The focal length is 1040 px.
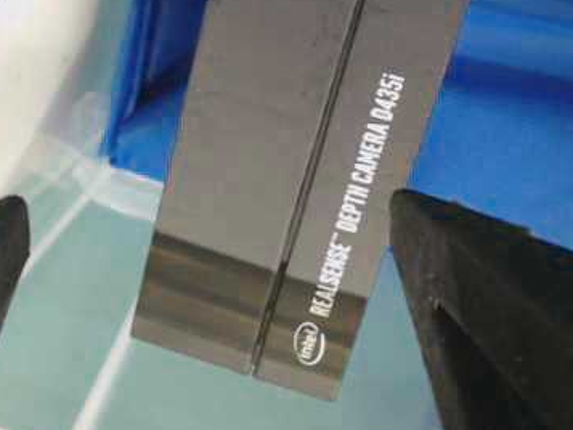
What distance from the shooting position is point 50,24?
24.4cm

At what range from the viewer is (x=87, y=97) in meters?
0.293

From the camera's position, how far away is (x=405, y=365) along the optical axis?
37.0 cm

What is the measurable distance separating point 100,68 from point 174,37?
2.8 centimetres

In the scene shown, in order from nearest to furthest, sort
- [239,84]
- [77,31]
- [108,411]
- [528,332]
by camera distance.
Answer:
[528,332], [239,84], [77,31], [108,411]

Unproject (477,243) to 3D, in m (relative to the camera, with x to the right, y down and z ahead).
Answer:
(0.022, 0.003, 0.125)

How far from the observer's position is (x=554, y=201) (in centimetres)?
31.8

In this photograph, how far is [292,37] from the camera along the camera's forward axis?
0.724ft

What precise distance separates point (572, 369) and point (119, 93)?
0.234 metres

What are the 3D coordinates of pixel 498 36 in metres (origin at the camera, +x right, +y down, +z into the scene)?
(0.061, -0.052, 0.305)

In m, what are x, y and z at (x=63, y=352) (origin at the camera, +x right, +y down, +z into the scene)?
(-0.066, 0.041, 0.306)

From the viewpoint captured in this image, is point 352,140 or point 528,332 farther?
point 352,140

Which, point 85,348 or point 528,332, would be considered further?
point 85,348

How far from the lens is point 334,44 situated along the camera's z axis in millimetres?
220

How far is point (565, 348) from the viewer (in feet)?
0.330

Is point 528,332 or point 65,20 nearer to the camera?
point 528,332

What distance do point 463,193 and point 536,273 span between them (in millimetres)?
208

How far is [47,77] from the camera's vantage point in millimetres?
257

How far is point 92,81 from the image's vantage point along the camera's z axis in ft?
0.962

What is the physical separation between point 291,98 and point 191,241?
0.043 meters

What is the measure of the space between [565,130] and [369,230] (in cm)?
10.2

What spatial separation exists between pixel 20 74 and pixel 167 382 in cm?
12.3

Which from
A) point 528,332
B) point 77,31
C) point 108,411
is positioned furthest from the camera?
point 108,411
